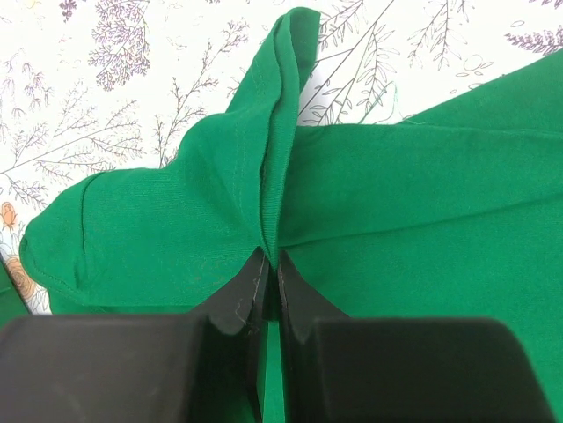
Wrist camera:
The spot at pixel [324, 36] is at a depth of 18 cm.
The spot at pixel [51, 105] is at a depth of 25 cm.
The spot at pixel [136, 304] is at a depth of 22 cm.
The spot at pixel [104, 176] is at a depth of 21 cm.
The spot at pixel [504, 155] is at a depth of 15 cm.
